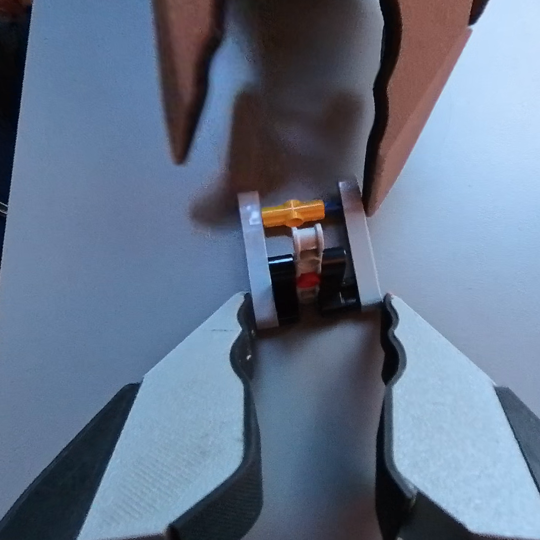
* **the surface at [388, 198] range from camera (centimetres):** 16.9
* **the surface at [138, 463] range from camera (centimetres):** 7.2
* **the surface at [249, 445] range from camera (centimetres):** 7.3
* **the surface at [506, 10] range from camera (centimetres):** 20.4
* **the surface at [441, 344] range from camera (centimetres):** 10.0
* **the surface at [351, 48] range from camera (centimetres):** 20.1
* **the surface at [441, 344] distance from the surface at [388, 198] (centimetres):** 8.4
